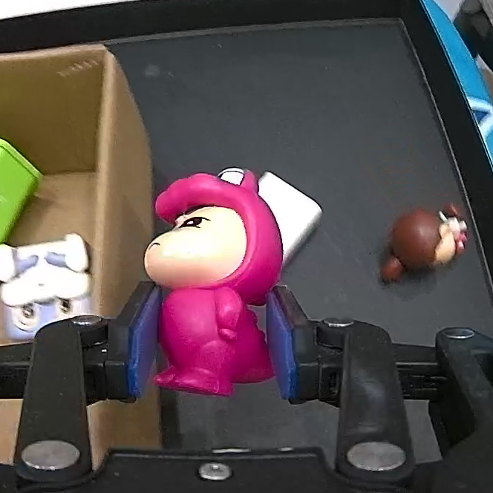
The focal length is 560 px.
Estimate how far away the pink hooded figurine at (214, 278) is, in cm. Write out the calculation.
Actual size ≈ 5.6 cm
Edges: (209, 175), (220, 395)
Size in the image = sqrt((220 - 209)^2 + (395 - 175)^2) = 220 px
Depth = focal length * actual size / size in the image = 560 * 5.6 / 220 = 14.3 cm
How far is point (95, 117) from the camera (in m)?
0.284
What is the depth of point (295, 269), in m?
0.293
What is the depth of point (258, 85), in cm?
36.1
